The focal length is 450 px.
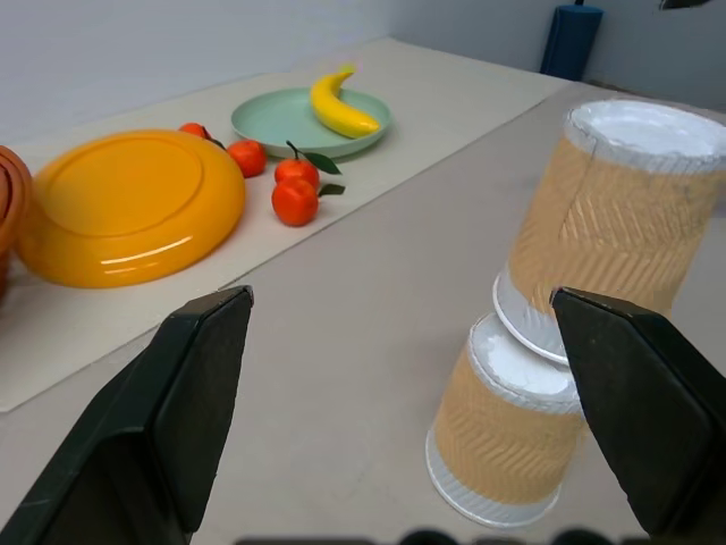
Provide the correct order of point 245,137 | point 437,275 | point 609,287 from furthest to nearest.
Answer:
point 245,137 > point 437,275 > point 609,287

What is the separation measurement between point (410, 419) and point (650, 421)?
0.19 metres

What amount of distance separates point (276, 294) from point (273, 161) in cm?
20.6

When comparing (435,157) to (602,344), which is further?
(435,157)

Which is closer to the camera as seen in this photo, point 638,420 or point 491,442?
point 638,420

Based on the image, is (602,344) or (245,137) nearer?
(602,344)

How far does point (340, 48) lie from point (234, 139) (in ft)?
1.41

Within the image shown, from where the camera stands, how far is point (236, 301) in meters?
0.09

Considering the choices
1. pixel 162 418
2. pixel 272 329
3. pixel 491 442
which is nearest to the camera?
pixel 162 418

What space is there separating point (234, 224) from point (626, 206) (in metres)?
0.31

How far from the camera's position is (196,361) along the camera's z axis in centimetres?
7.2

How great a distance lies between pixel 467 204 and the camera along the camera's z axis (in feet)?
1.40

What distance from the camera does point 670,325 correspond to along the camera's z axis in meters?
0.07

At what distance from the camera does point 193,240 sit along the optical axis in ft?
1.15

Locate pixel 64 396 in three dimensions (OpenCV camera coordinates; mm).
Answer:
(-177, 74, 264)

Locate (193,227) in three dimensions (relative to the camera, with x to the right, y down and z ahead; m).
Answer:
(-0.133, -0.036, 0.353)

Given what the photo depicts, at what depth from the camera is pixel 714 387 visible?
6.3 centimetres

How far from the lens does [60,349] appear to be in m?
0.29

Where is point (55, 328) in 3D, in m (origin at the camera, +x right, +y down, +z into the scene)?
(-0.211, 0.038, 0.305)

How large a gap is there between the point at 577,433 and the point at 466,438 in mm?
45

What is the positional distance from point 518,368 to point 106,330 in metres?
0.27

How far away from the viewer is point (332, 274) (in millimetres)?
350

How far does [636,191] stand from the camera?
0.13 m
